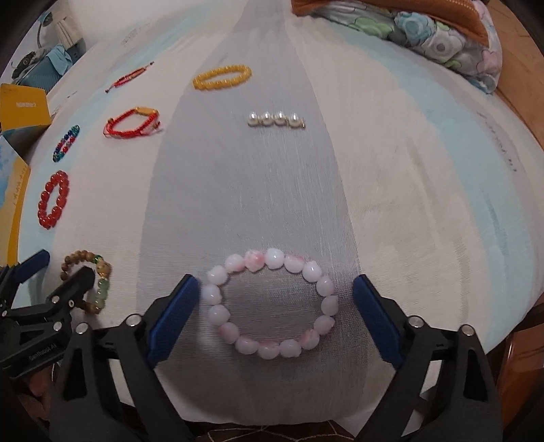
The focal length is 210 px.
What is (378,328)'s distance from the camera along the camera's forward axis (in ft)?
0.250

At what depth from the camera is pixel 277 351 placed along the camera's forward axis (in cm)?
10.1

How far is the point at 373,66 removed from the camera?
24.8 cm

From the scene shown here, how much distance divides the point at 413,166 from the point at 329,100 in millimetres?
108

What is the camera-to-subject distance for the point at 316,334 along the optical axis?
0.104 metres

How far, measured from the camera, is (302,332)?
10.7 centimetres

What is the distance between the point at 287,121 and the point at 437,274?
17.5 centimetres

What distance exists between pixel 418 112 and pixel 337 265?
0.743ft

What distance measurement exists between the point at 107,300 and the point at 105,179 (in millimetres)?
113

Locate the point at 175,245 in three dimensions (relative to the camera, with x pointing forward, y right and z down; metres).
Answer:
(0.125, -0.067, 0.015)

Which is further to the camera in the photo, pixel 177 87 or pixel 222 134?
pixel 177 87

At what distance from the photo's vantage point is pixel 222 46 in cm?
28.5

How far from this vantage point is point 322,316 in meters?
0.108

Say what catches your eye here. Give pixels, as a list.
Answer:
- pink-white bead bracelet [272, 303]

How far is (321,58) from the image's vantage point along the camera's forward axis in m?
0.244

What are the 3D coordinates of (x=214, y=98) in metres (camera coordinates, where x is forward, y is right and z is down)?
(0.187, -0.067, -0.131)

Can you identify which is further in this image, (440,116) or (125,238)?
(440,116)

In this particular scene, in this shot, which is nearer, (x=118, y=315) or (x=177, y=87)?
(x=118, y=315)
